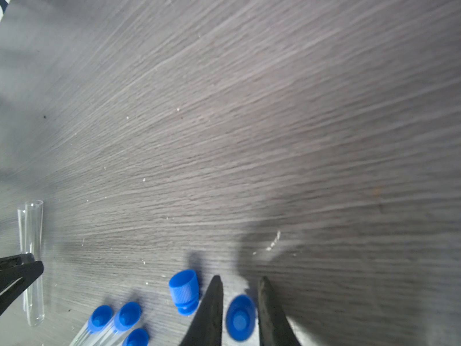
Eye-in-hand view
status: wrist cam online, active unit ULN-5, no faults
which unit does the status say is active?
ULN-5
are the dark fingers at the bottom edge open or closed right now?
They're partly open, with a blue cap visible in the gap between them.
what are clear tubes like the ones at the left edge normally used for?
holding liquid or lab samples
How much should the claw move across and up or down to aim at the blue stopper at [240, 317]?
left: 0.4 centimeters / down: 0.8 centimeters
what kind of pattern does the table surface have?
It has a streaky grey wood-grain pattern.
